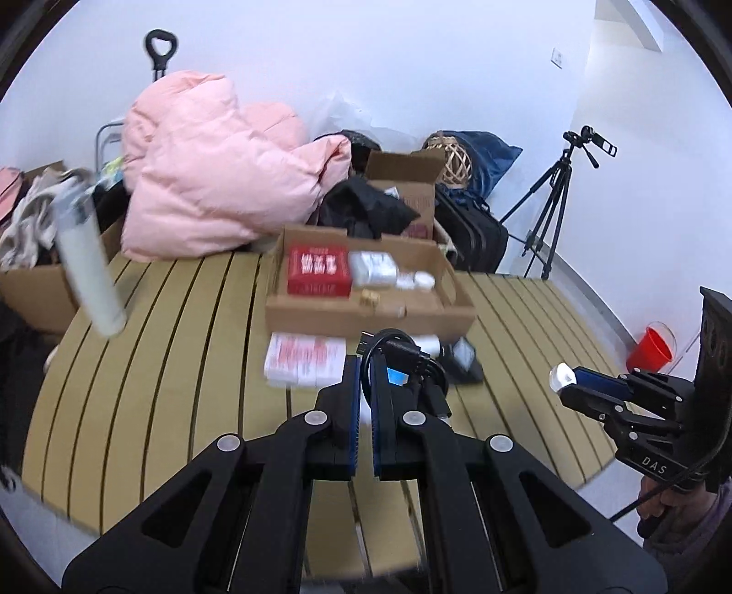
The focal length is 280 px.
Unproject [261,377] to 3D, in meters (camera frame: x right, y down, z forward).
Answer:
(-0.126, 0.107, 0.319)

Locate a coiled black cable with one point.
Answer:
[403, 361]

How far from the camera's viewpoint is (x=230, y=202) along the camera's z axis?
1.351 feet

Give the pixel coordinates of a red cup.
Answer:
(652, 350)

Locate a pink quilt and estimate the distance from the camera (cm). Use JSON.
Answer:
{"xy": [215, 174], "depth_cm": 38.4}

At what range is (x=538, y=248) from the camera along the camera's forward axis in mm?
1161

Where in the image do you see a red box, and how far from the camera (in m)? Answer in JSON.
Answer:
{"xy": [318, 270], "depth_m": 0.454}

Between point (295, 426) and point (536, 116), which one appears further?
point (536, 116)

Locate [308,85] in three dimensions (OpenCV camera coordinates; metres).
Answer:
(-0.174, -0.648, 0.706)

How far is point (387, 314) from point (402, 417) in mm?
295

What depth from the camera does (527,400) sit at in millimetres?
364

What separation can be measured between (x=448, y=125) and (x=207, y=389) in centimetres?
105.3

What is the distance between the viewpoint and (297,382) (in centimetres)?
31.5

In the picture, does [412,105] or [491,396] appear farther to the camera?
[412,105]

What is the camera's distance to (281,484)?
0.05 meters

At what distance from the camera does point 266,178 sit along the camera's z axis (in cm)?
41.9

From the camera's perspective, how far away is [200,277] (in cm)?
42.7

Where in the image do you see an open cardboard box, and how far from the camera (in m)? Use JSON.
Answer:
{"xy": [366, 315], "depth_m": 0.363}

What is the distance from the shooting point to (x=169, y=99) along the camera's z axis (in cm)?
39.8

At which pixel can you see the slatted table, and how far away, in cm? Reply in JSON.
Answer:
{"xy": [183, 366], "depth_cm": 29.7}

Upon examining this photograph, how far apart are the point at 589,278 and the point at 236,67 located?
2.55 meters

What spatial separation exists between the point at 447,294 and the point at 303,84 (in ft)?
2.52

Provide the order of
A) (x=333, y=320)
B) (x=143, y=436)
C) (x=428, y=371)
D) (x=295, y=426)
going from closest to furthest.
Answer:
(x=295, y=426) → (x=428, y=371) → (x=143, y=436) → (x=333, y=320)
